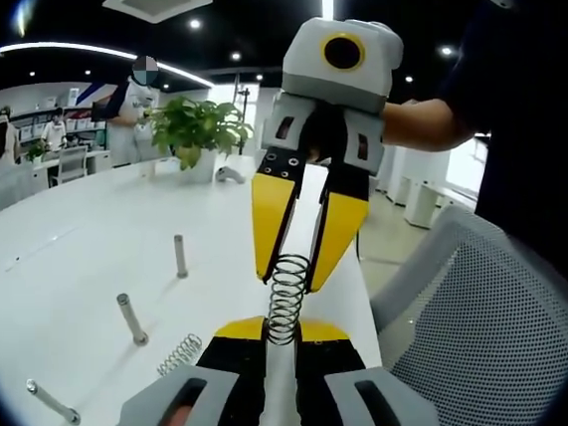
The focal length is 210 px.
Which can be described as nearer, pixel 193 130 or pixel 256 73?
pixel 193 130

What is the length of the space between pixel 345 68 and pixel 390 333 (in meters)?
0.290

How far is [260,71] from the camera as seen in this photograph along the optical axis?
13.199ft

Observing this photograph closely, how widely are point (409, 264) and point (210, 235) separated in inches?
12.71

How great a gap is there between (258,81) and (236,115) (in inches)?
189.24

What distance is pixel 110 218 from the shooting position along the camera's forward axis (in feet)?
1.165

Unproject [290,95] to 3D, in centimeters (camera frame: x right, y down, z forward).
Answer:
(0.5, -8.7, 13.8)

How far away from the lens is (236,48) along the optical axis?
325.7 cm

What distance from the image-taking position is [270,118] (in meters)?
0.127

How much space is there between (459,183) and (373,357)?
4.920m

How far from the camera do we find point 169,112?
60.2cm

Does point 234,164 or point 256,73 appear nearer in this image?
point 234,164

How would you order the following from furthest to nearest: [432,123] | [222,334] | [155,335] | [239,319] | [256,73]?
[256,73]
[432,123]
[239,319]
[155,335]
[222,334]

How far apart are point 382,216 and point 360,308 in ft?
11.926

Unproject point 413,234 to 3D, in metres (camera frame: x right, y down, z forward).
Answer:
(2.000, 0.317, 2.810)

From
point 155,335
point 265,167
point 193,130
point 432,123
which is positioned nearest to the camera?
point 265,167

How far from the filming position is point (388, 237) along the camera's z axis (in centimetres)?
261.2

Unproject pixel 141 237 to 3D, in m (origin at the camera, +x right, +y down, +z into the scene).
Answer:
(-0.253, 0.041, 0.312)

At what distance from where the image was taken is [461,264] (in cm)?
17.0

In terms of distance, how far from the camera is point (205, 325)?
179 millimetres

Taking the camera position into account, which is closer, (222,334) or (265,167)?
(222,334)

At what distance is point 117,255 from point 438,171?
5.033m

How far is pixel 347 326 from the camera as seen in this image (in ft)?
0.656
